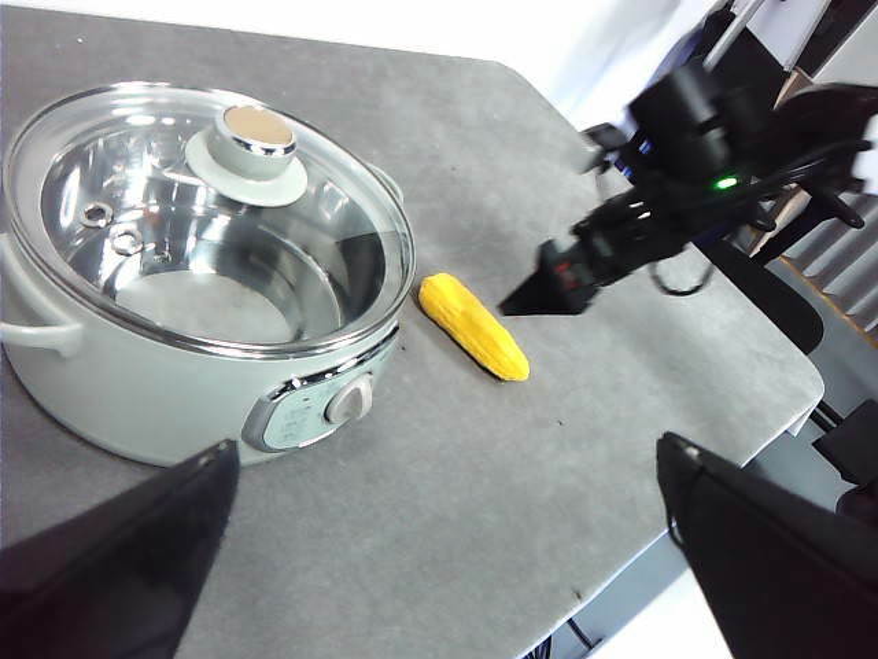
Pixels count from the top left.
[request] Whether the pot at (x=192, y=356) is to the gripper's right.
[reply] no
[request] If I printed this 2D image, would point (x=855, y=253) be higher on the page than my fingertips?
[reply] yes
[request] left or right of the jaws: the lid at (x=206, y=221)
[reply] left
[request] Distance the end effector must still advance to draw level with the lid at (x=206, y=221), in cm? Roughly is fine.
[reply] 35 centimeters
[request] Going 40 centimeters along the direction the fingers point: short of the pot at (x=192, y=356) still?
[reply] no
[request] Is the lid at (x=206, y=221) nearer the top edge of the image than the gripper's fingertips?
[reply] yes
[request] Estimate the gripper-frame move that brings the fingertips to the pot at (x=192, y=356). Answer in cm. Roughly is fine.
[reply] left by 13 centimeters, down by 5 centimeters, forward by 17 centimeters
